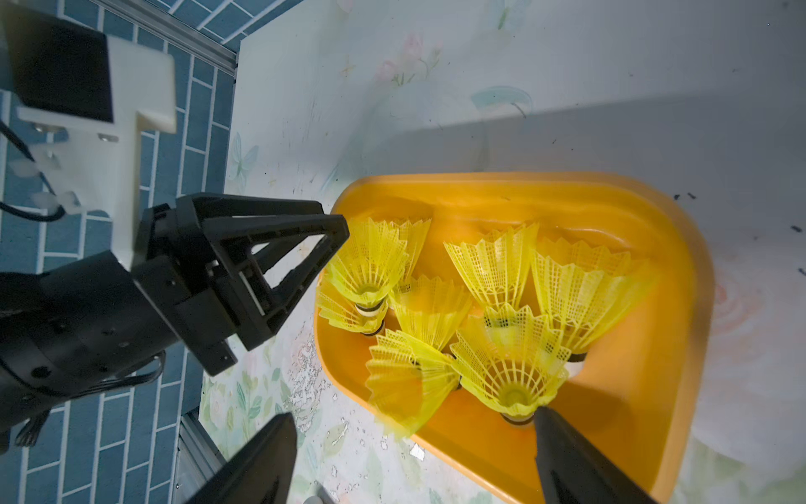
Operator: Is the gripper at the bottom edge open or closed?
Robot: It is open.
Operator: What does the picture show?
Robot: Yellow shuttlecocks in an orange-yellow tray on a floral surface, with a black robot arm beside it.
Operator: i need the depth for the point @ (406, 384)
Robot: approx. 21 centimeters
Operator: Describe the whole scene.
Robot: An orange-yellow tray holding several yellow shuttlecocks sits on a pale surface with a faint floral pattern. A black robot arm with a gripper reaches in from the left, and two dark, blurred gripper fingers show at the bottom edge. Blue-grey tiles with light grout lines are visible on the left.
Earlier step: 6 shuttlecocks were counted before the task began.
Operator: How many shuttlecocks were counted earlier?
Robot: The earlier count was 6 shuttlecocks.
